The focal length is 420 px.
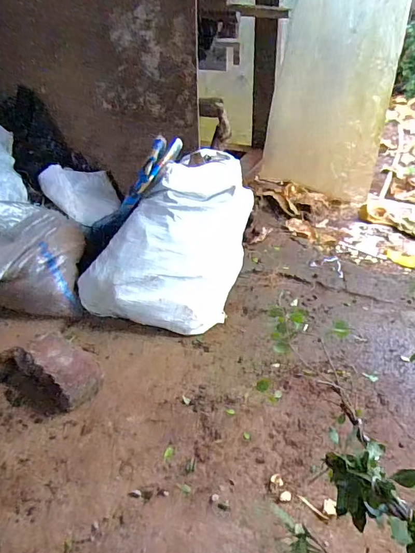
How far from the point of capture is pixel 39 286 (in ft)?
3.581

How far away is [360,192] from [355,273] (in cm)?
43.6

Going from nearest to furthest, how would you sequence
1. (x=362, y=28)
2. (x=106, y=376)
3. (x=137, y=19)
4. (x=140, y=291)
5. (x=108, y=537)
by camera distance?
(x=108, y=537)
(x=106, y=376)
(x=140, y=291)
(x=137, y=19)
(x=362, y=28)

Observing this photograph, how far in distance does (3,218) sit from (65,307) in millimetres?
325

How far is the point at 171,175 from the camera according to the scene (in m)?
1.135

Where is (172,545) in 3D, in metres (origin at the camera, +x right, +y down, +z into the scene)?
(-0.054, 0.413, 0.639)

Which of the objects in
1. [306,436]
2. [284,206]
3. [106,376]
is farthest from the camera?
[284,206]

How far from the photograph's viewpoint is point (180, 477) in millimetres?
737

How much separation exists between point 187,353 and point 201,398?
5.80 inches

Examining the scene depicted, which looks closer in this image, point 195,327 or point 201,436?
point 201,436

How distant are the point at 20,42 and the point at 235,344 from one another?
116.2 cm

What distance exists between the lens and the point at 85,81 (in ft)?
4.538

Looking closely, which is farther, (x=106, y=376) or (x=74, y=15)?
(x=74, y=15)

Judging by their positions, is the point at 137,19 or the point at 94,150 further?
the point at 94,150

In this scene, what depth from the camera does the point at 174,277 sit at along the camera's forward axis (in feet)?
3.474

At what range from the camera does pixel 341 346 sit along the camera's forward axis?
101.4 centimetres

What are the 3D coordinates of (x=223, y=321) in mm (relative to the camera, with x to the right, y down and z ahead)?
(42, 118, 1100)

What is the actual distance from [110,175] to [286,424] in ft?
3.598

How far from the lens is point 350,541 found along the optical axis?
64.8 centimetres

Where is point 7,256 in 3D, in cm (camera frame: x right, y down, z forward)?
(-48.2, -4.9, 100.4)

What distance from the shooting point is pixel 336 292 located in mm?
1224

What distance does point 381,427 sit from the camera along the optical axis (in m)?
0.827

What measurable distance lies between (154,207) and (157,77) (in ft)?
1.406
